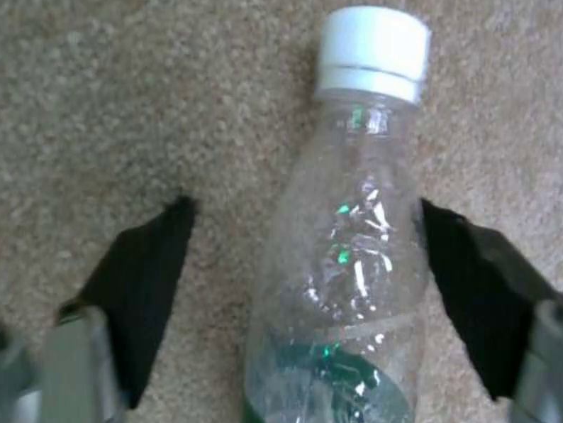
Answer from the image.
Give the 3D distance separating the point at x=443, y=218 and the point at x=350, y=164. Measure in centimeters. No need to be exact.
4 cm
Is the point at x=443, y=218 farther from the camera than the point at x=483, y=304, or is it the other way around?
the point at x=443, y=218
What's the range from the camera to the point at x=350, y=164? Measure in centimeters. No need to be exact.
11 cm
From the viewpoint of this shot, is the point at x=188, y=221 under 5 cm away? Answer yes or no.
no
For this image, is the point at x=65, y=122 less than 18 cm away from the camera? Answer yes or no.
yes
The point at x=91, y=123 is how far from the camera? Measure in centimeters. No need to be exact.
10 cm
